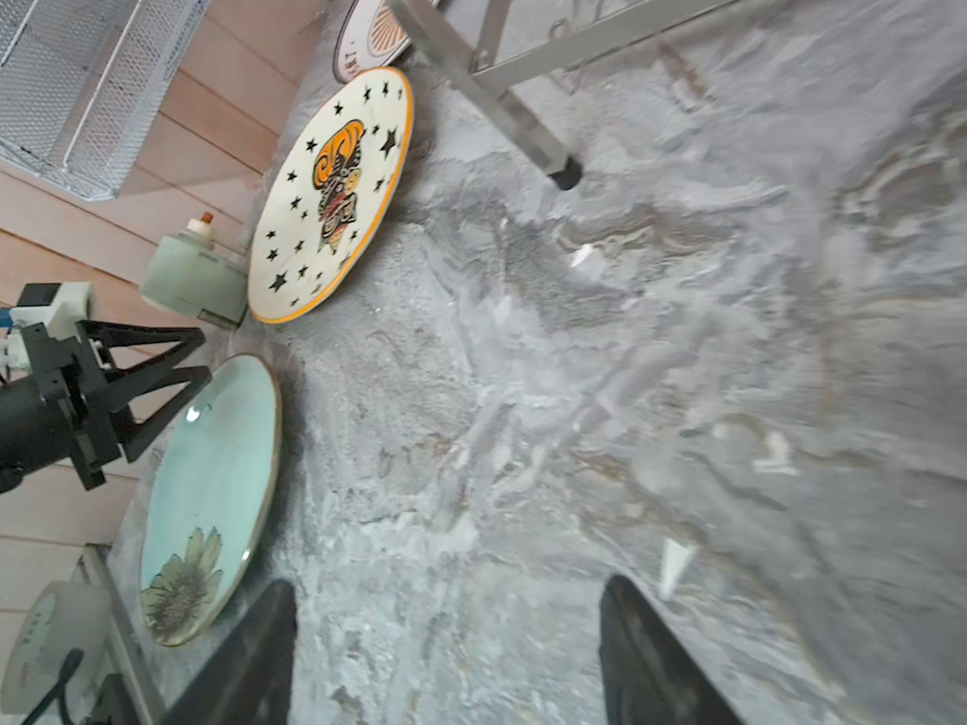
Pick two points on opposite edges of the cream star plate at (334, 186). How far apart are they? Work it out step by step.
Real span ≈ 21.8 cm
Edges: (273, 323), (387, 67)
Apparent span = √((387 − 273)² + (323 − 67)²) = 280 px
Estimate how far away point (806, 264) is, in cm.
19.4
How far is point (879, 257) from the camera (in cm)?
17.9
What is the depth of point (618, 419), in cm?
22.3
